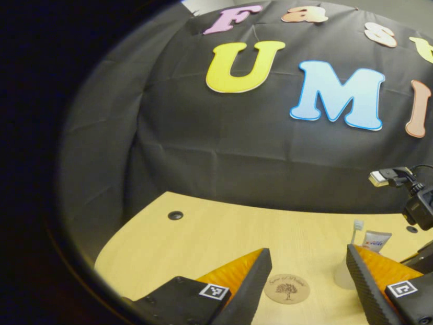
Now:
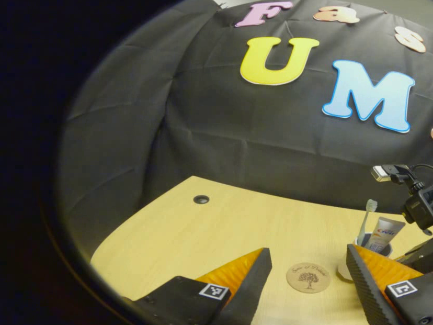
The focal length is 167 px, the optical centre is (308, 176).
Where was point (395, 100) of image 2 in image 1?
[365, 97]
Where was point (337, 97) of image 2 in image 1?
[304, 99]
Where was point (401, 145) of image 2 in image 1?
[374, 143]
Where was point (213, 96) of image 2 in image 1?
[181, 107]
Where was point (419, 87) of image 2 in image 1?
[389, 82]
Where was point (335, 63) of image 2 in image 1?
[302, 64]
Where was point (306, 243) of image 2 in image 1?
[282, 253]
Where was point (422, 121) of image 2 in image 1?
[395, 117]
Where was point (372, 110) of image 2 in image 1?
[342, 110]
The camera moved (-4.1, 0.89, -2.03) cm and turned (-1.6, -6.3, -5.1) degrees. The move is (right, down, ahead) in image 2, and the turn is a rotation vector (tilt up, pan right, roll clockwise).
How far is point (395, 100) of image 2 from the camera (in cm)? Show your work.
Same point in image 1: (365, 97)
Lens distortion: too large to triangulate
Depth by eye ≈ 66.4 cm
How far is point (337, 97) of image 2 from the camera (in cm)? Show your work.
Same point in image 1: (304, 99)
Lens distortion: too large to triangulate
Depth by eye ≈ 67.0 cm
